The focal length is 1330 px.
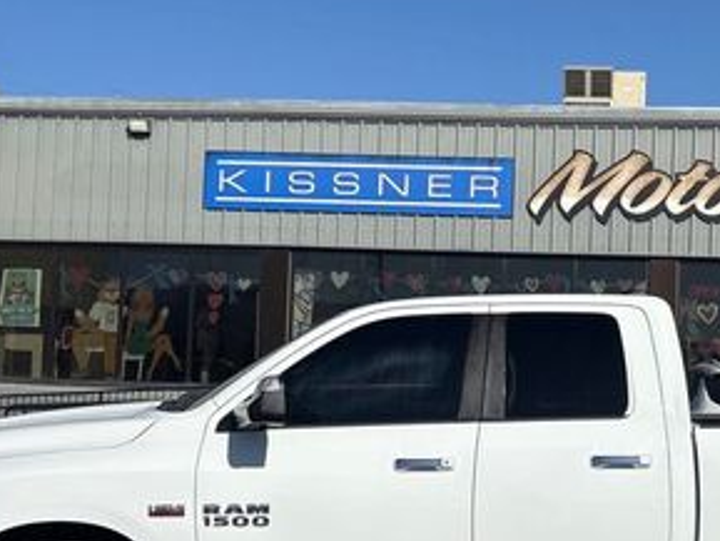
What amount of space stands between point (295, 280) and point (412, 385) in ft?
44.5

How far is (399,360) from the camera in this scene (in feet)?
19.3

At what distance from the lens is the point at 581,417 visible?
5.66 meters

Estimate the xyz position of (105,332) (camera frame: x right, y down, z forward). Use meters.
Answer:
(-3.63, 0.91, 19.87)

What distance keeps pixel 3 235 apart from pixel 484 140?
7.17 m

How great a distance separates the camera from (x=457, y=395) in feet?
19.0

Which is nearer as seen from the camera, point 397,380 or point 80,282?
point 397,380

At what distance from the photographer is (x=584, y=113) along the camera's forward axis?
61.0 feet

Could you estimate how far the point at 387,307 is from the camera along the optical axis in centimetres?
598

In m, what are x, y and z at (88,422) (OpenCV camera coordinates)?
(-1.18, 0.67, 6.04)

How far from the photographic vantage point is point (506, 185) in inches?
738

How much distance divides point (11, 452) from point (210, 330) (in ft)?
44.9

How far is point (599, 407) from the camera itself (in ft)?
18.6

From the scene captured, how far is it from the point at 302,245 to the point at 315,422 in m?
13.5

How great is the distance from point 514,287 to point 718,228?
2978mm

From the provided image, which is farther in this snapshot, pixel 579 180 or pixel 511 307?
pixel 579 180

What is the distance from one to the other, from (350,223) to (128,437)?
1342 cm

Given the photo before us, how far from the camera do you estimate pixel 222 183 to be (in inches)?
766

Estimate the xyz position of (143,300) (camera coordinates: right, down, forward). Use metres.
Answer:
(-3.09, 0.44, 19.77)

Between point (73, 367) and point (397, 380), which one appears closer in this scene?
point (397, 380)

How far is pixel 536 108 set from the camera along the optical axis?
61.5 feet
